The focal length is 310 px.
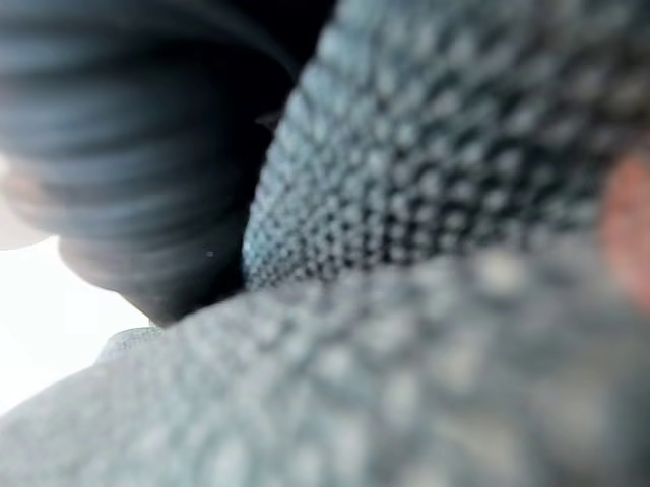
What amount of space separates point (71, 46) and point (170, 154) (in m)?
0.02

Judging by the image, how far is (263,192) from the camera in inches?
2.55

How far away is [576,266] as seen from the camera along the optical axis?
0.02 metres

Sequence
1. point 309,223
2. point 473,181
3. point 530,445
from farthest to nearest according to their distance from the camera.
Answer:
1. point 309,223
2. point 473,181
3. point 530,445

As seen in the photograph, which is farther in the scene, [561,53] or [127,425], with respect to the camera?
[127,425]

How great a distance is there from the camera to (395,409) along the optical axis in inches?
1.14

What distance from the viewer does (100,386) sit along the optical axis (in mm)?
55

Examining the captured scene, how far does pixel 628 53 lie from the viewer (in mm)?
20

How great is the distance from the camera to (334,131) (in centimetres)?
5.6

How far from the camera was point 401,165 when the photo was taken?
53mm

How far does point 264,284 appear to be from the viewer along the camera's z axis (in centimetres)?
7.4

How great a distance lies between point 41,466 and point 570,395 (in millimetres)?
55

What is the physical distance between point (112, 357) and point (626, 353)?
0.274 feet

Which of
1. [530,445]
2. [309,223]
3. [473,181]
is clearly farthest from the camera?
[309,223]

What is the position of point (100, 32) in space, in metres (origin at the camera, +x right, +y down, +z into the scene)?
(-0.023, -0.024, 0.032)

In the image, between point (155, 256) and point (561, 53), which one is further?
point (155, 256)

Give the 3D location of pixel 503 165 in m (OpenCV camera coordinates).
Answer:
(0.020, -0.010, 0.034)

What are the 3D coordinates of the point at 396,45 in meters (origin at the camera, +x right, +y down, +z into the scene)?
(0.012, -0.032, 0.047)

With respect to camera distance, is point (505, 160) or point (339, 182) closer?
point (505, 160)

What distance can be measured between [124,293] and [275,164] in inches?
1.62

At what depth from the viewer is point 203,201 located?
0.201 feet

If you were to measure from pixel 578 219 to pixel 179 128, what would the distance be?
0.05 metres
